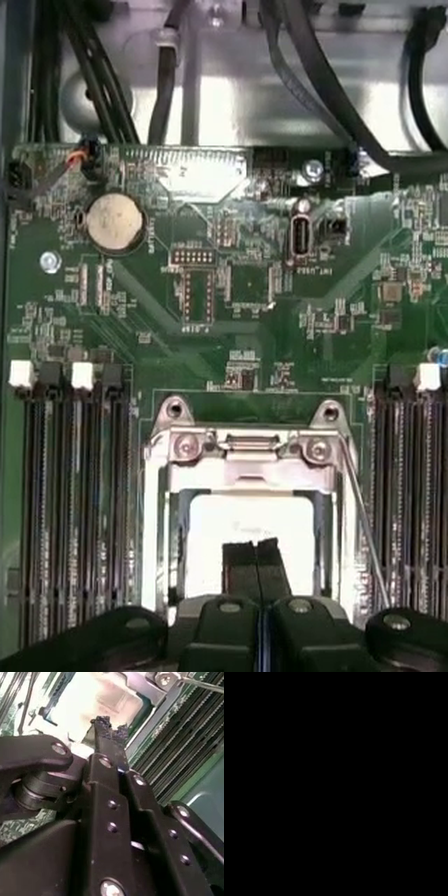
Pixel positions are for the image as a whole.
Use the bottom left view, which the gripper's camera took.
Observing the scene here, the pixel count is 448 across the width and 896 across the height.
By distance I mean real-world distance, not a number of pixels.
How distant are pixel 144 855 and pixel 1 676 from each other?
130 millimetres

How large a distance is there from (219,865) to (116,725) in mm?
105

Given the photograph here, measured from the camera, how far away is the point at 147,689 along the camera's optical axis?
0.17 metres

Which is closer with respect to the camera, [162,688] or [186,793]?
[162,688]

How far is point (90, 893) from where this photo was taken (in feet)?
0.20

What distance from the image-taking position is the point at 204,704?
18.9cm

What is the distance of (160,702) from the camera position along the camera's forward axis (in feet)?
0.61

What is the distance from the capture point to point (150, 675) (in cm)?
17.5

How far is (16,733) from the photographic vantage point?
18.9cm

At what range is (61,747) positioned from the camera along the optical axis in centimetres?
11.3

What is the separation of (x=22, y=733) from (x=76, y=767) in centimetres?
8.3

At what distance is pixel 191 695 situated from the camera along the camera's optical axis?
0.19 metres

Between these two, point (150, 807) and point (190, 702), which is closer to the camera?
point (150, 807)

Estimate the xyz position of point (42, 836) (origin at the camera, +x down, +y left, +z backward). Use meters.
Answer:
(0.013, 0.018, -0.078)

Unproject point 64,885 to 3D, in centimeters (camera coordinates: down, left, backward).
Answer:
(2.2, 1.0, -6.9)

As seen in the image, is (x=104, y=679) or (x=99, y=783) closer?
(x=99, y=783)

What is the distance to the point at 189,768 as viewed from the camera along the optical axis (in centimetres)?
21.5

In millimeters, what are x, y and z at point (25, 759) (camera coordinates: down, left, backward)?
(-8, 27, -95)

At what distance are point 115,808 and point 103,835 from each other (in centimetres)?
1.7

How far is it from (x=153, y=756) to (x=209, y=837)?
0.323 feet

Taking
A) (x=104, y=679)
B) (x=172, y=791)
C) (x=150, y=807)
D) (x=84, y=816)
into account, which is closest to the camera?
(x=84, y=816)

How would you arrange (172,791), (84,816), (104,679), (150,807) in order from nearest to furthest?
(84,816)
(150,807)
(104,679)
(172,791)

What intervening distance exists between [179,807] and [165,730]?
8.3 cm
